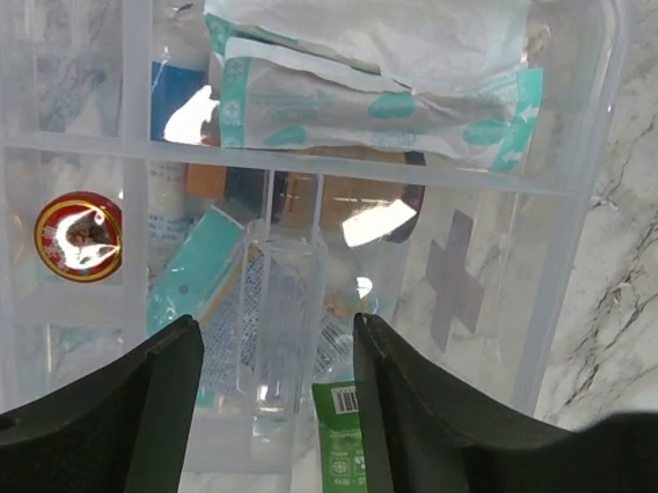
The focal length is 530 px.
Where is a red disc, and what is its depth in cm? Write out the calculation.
Location: (77, 226)
Endpoints: (77, 191), (77, 281)
Size in the image = 281 - 191 = 90 px
True size ~ 2.6 cm
Distance from the camera = focal length * true size / size in the image = 530 * 2.6 / 90 = 15.3 cm
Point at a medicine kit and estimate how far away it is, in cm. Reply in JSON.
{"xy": [271, 134], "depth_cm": 14.0}
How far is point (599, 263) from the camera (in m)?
0.288
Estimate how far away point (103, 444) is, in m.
0.075
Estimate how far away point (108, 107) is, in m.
0.245
